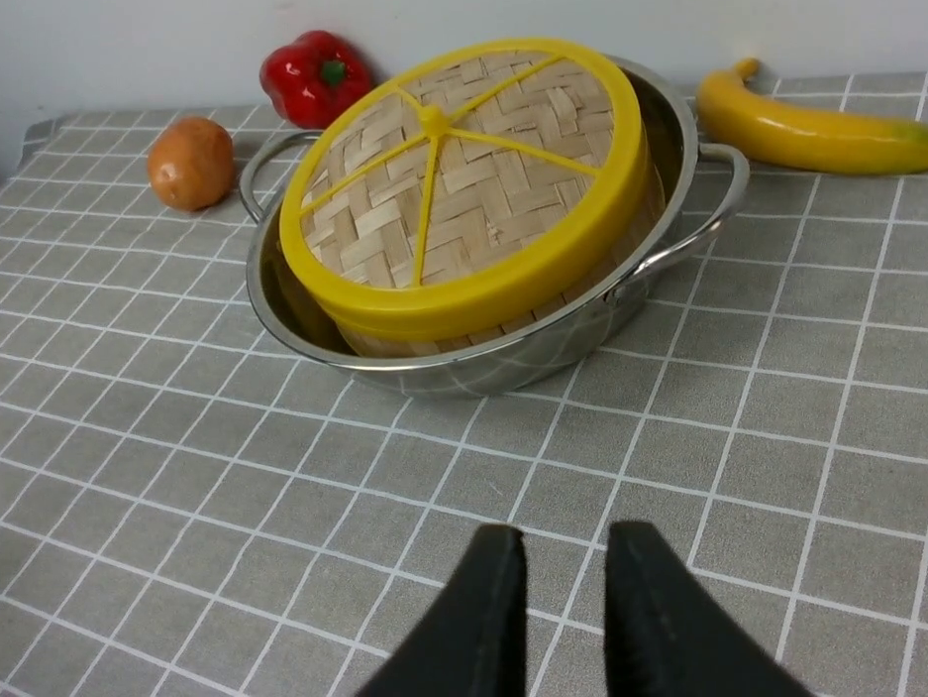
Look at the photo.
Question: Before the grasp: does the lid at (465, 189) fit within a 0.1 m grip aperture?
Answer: no

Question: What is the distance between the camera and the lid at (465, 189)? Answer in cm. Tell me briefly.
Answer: The camera sees the lid at (465, 189) at a depth of 50.5 cm.

